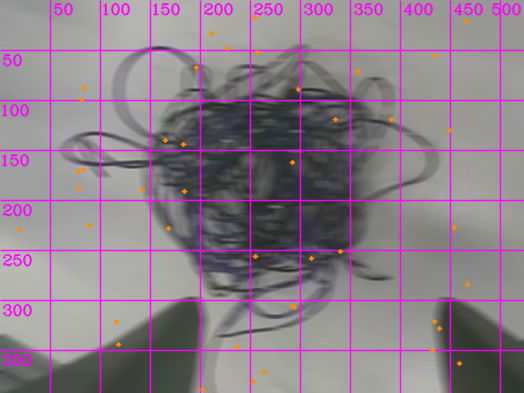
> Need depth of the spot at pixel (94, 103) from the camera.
12.9 in
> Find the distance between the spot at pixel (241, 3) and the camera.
11.5 in
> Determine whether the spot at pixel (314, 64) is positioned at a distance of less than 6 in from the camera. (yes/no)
No
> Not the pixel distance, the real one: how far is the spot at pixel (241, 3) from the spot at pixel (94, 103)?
3.9 in
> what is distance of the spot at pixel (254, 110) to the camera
10.8 in
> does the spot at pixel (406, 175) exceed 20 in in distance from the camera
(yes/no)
No
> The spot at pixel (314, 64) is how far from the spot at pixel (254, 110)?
1.4 in
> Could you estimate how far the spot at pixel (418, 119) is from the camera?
10.0 in
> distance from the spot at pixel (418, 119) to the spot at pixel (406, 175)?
1.0 in
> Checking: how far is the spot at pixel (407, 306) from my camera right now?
9.9 in
